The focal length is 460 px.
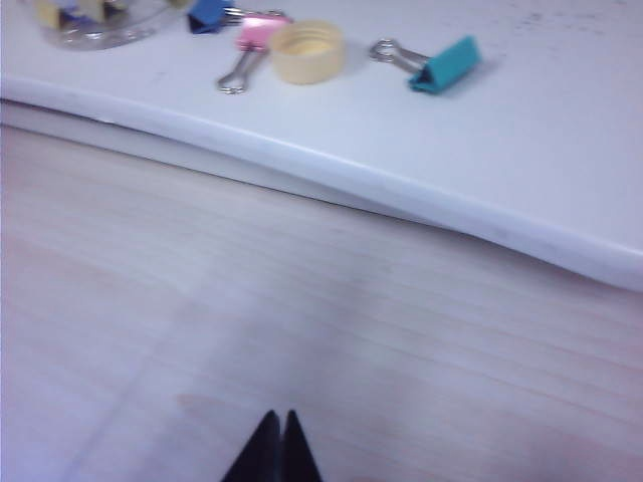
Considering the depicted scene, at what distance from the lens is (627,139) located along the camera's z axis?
0.513 ft

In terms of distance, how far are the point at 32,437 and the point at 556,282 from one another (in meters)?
0.219

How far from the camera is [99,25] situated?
0.256m

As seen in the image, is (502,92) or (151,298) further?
(151,298)

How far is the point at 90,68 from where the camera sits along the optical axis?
233 mm

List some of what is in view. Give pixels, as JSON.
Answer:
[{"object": "yellow clip", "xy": [49, 11]}]

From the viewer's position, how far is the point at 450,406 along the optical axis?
0.544ft

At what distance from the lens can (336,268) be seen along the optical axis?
208mm

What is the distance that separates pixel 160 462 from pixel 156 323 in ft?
0.191

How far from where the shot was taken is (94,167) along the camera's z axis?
0.897 ft

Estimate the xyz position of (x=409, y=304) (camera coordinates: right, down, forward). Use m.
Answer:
(0.035, 0.027, 0.192)

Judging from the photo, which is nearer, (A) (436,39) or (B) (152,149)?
(A) (436,39)

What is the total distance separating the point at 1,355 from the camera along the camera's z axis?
0.203 metres

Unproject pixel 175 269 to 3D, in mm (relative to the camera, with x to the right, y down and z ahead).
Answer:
(-73, 14, 220)

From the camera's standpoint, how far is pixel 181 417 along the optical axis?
0.176m

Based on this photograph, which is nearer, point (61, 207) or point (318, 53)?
point (318, 53)

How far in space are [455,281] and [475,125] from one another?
0.066 meters

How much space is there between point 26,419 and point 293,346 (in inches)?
4.38
